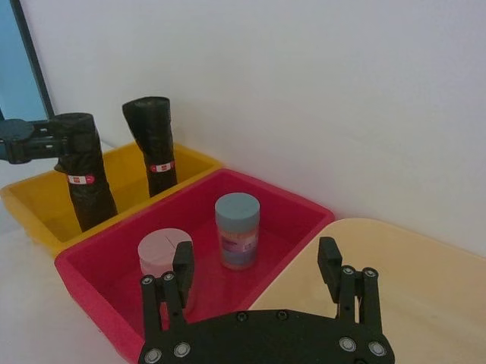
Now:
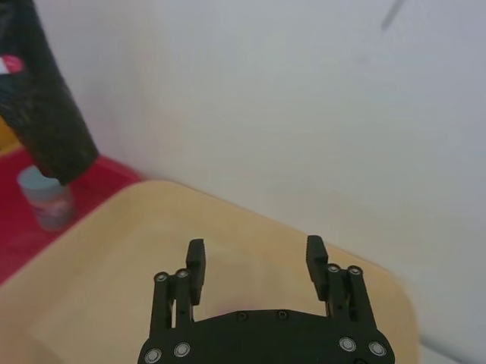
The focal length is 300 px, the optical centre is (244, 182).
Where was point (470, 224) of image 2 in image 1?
out of view
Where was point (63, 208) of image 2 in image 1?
[250, 248]
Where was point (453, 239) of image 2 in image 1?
out of view
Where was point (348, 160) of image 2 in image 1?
out of view
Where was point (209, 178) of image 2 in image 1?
[435, 221]
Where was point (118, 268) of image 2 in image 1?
hidden
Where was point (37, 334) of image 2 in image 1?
out of view
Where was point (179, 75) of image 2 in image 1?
[423, 91]
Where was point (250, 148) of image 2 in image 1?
out of view
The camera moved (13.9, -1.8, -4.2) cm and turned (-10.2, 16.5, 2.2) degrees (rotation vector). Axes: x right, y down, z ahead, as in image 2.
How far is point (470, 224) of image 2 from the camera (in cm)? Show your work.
Same point in image 1: out of view, so can't triangulate
Depth by eye ≈ 25.5 cm
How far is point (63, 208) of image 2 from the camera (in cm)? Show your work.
Same point in image 1: (250, 248)
Lens distortion: small
Corrected for the turn = (250, 248) rotated by (10.2, -16.5, -2.2) degrees = (164, 196)
Parallax in x = 164 − 63 = 101 px
Pixels from centre = 164 − 244 = -80 px
Depth = (focal length × move right − pixels from centre × move ahead) ÷ parallax = (300 × 13.9 − (-80) × (-4.2)) ÷ 101 = (4170 − 336) ÷ 101 = 3834 ÷ 101 = 38.0 cm
